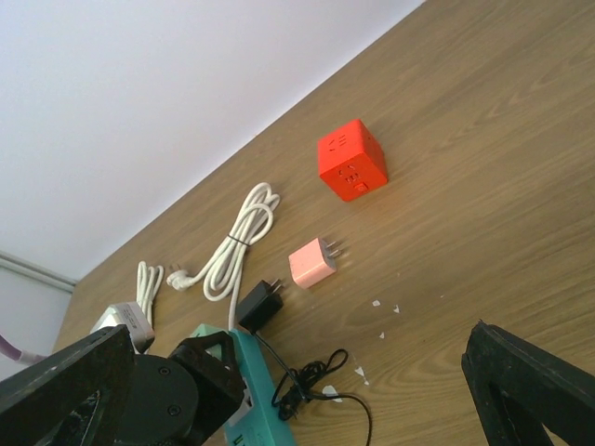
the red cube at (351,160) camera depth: 387 mm
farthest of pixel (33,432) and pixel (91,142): pixel (91,142)
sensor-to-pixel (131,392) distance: 183 mm
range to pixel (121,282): 740 mm
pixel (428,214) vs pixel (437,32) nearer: pixel (428,214)
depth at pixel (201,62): 601 mm
